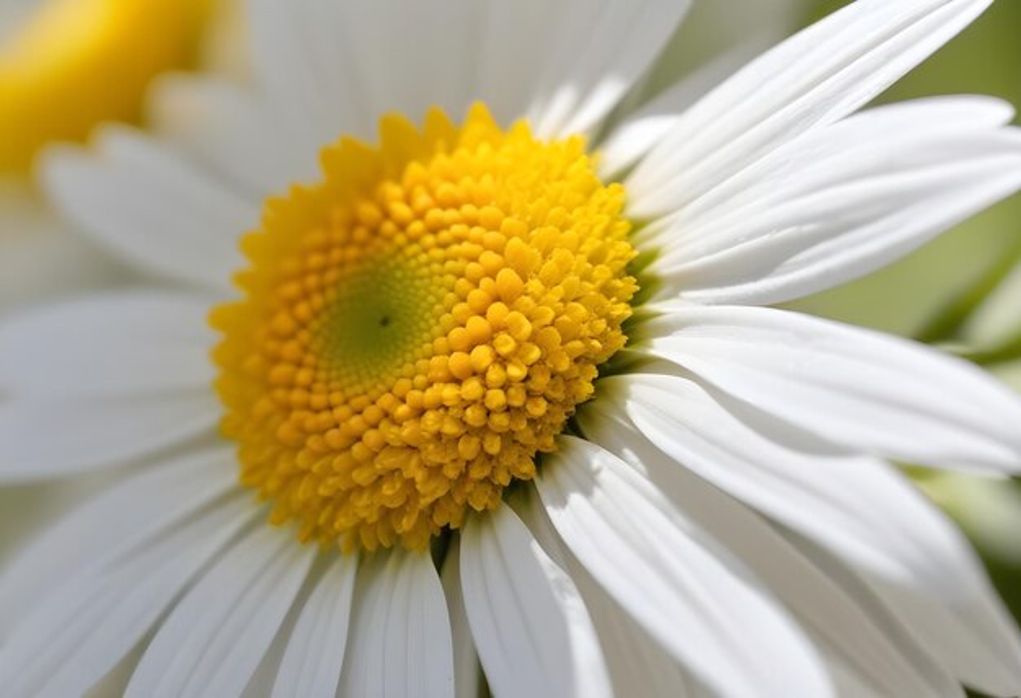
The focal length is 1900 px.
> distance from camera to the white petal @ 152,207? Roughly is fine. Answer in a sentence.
Measured from the camera, the white petal @ 152,207 is 7 cm away.
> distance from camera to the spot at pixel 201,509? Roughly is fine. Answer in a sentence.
Measured from the camera, the spot at pixel 201,509 is 6 cm away.
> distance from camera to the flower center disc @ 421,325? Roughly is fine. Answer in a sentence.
Measured from the camera, the flower center disc @ 421,325 is 6 cm away.
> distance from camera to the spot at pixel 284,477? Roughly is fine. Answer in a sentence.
Measured from the camera, the spot at pixel 284,477 is 6 cm away.
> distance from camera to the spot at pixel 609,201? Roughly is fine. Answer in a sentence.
Measured from the camera, the spot at pixel 609,201 is 6 cm away.
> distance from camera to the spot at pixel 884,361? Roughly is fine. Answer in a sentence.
Measured from the camera, the spot at pixel 884,361 is 5 cm away.
